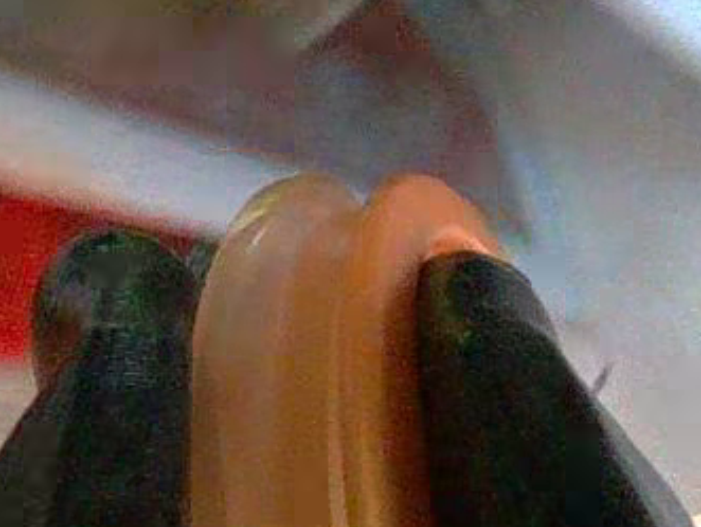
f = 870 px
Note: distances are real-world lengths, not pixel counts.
Question: How much distance lies between the spot at 600,432 and the spot at 145,248, point to point?
Answer: ~49 mm

Question: Which is closer to the camera if you compare the spot at 680,386 and the spot at 452,225?
Answer: The nearer one is the spot at 452,225.

Question: How far into the scene is the spot at 348,333, counting from the camera?
Answer: I'd say 77 mm.

